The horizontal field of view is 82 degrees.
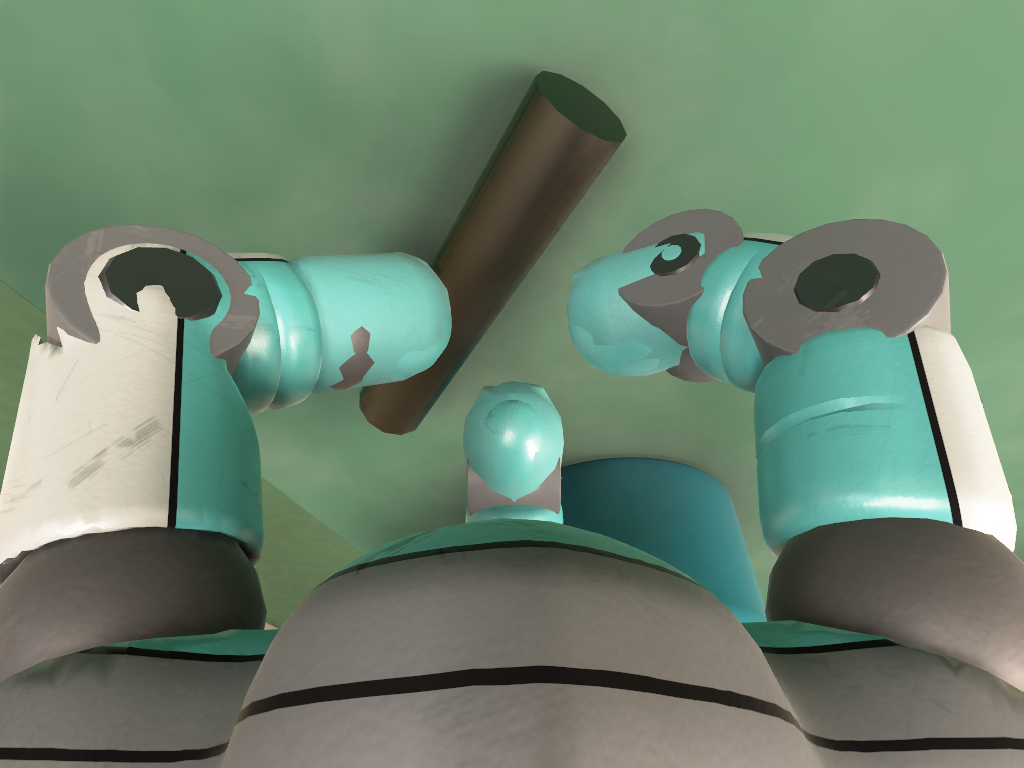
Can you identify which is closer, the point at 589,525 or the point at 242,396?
the point at 242,396

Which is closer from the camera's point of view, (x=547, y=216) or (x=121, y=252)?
(x=121, y=252)

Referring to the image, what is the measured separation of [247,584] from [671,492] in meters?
0.17

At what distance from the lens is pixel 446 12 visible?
10.6 cm

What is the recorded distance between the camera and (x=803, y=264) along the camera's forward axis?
3.11 inches

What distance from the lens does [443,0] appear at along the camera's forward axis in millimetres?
104

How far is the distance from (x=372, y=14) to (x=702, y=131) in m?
0.07

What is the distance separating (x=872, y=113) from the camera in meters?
0.12

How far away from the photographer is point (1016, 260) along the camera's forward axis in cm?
14.9

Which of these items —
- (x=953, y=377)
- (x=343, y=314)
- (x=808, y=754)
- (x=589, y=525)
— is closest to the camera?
(x=808, y=754)

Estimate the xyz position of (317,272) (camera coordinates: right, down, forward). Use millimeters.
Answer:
(-29, -17, 89)

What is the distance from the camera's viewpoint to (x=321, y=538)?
1.91 m

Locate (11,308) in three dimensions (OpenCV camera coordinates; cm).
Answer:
(-97.1, -14.7, 115.1)

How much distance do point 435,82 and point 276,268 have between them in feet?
0.18

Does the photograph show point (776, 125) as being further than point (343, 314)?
Yes

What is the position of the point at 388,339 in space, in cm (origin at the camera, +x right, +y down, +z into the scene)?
(-2.0, -0.7, 9.5)

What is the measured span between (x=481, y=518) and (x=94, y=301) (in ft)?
0.29

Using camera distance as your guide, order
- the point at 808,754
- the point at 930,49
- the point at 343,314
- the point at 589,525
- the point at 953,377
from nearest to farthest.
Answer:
the point at 808,754, the point at 953,377, the point at 343,314, the point at 930,49, the point at 589,525

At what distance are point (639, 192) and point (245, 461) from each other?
0.335ft

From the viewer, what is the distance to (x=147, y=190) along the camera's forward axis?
13.2cm

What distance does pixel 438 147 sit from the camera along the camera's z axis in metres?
0.12

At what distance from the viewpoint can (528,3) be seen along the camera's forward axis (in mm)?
105
